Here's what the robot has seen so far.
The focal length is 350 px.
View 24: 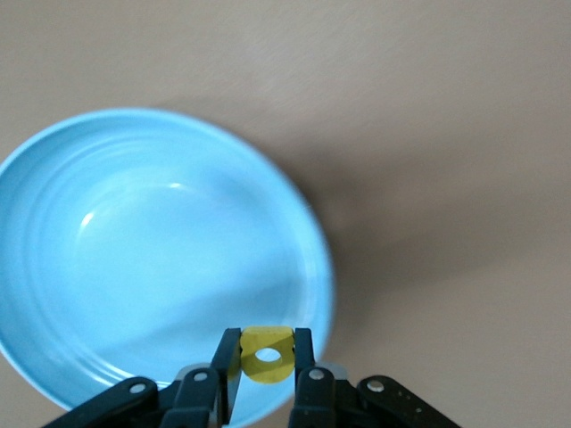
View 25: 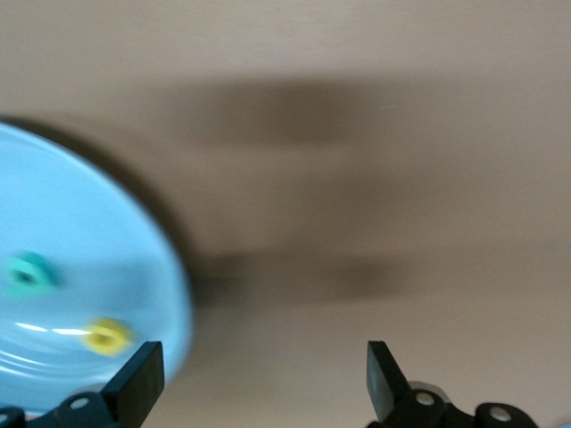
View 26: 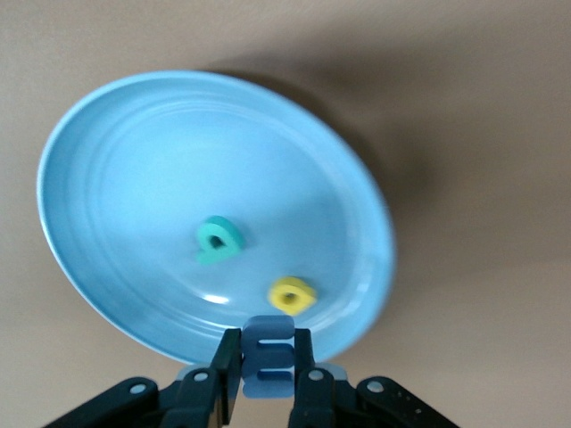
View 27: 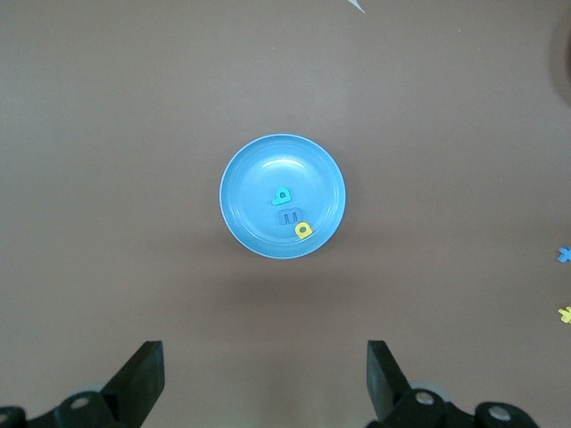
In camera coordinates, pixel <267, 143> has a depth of fifty-four centimetres.
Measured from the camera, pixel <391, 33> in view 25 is sixteen centimetres away.
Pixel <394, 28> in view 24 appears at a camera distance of seventeen centimetres.
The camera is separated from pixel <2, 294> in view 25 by twenty-one centimetres.
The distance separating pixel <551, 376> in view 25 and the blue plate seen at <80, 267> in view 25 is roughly thirty-two centimetres.
